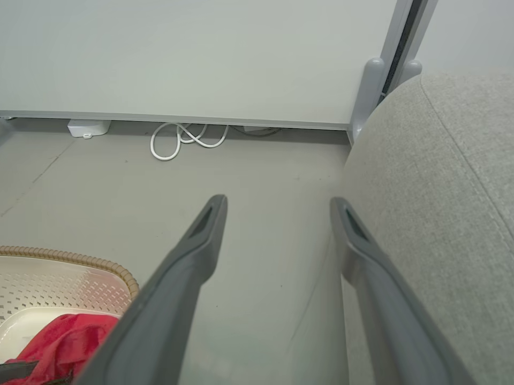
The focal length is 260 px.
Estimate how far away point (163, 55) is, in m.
0.538
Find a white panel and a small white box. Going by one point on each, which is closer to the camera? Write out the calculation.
White panel: pixel (181, 53), depth ≈ 53.4 cm
Small white box: pixel (87, 127), depth ≈ 68.3 cm
Comparison: 53.4 < 68.3
Answer: white panel
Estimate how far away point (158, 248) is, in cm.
49.0
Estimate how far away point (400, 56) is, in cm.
54.1
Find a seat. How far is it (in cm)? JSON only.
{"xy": [501, 213], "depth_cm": 14.5}
